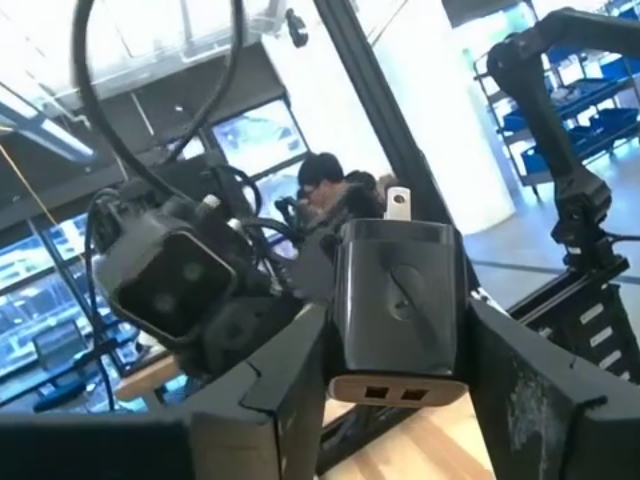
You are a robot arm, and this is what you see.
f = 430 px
I'm about to grab the black charger. How wide is it? Close to 31 mm.
Longest side of the black charger — how long? About 57 mm.
How far into the scene is the black charger, counting from the camera? Estimated at 97 mm.
